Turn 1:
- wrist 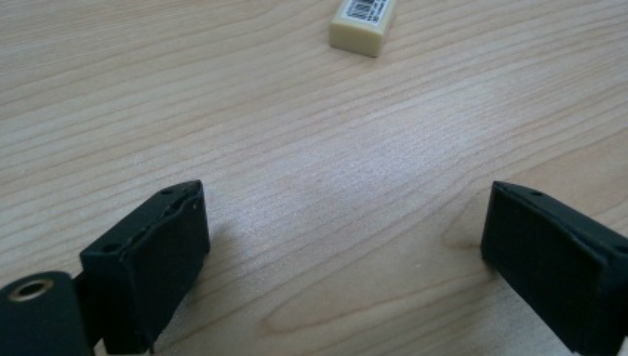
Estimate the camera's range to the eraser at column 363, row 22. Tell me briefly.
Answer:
5.1 inches.
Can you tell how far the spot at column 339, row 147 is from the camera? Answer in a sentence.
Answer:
The camera is 4.7 inches from the spot at column 339, row 147.
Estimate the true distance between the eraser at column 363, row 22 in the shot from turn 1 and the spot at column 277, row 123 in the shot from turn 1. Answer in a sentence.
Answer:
They're about 2.2 inches apart.
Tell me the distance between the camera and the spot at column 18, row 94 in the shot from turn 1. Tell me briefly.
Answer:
5.1 inches or so.
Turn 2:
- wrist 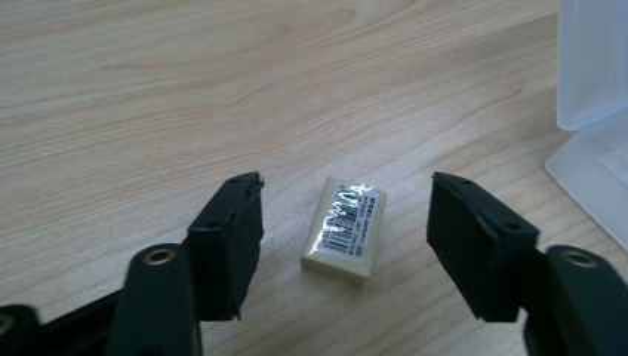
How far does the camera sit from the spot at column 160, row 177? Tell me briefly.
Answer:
Estimated at 5.0 inches.
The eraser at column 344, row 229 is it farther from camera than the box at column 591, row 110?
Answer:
No
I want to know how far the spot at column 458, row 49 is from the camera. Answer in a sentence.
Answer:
It's 7.2 inches away.
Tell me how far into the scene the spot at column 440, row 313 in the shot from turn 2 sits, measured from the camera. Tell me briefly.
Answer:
Estimated at 4.3 inches.
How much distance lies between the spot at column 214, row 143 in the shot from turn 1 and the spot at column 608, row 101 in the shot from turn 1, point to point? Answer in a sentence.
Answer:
I get 6.2 inches.
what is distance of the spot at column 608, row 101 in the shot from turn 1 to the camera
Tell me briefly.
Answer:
About 5.1 inches.
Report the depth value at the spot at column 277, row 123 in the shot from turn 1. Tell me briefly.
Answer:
4.8 inches, roughly.
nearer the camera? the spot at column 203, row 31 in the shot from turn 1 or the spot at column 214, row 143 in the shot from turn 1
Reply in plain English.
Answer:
The spot at column 214, row 143 in the shot from turn 1, by the look of it.
